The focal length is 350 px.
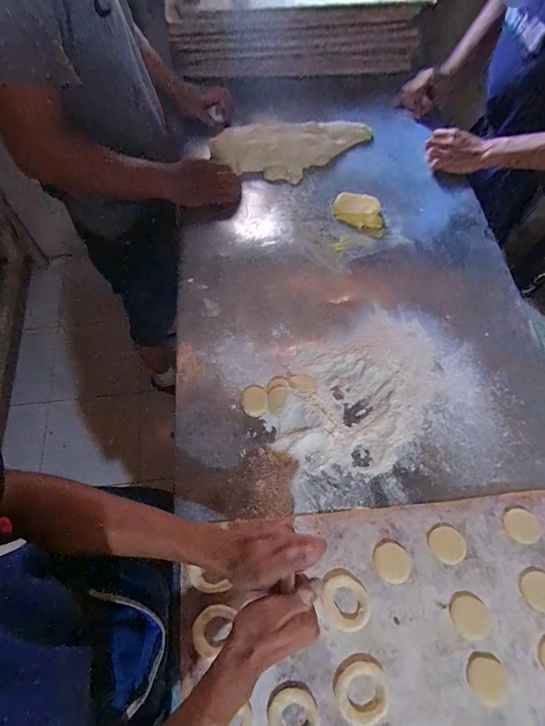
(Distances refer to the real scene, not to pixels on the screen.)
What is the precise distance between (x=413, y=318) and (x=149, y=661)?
64.1cm

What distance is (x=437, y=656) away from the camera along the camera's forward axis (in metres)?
0.405

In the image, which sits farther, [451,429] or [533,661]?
[451,429]

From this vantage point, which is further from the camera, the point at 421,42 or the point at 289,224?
the point at 421,42

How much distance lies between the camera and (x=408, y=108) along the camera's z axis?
1.010 m

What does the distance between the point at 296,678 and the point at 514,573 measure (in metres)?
0.320

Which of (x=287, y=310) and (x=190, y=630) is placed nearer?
(x=190, y=630)

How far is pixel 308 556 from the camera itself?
0.336 meters

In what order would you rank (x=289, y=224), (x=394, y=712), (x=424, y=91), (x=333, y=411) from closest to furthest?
(x=394, y=712) → (x=333, y=411) → (x=289, y=224) → (x=424, y=91)

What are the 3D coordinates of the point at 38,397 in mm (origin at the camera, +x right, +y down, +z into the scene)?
(-302, 47, 437)

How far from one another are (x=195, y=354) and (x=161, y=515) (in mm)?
293

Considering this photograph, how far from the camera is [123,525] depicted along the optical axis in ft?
1.177

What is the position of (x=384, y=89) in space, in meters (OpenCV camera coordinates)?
(0.341, -0.836, 1.226)

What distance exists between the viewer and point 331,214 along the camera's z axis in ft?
2.555

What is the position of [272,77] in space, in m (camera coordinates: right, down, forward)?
(-0.006, -0.793, 1.098)

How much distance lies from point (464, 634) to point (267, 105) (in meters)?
1.350

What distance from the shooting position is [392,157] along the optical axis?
90.6cm

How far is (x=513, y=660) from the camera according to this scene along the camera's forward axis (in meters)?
0.406

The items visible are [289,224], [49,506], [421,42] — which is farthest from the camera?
[421,42]

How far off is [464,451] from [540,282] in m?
1.670

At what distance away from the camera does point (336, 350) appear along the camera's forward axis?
62.2 cm

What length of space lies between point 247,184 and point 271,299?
32.8 cm

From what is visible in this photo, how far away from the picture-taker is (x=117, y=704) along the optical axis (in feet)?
0.985
